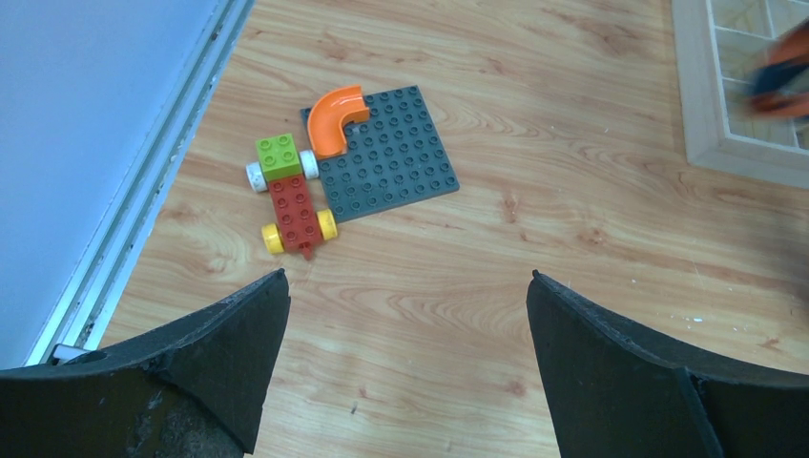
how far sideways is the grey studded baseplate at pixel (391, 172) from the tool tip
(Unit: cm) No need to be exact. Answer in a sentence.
I need to move sideways to line up with the grey studded baseplate at pixel (391, 172), and the move is 2 centimeters left.
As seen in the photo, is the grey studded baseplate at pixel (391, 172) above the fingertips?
Yes.
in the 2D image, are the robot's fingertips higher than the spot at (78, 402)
Yes.
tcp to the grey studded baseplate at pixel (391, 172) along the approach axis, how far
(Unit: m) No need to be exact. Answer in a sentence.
Moving straight along its axis, the tool tip reaches the level of the grey studded baseplate at pixel (391, 172) after 0.22 meters.
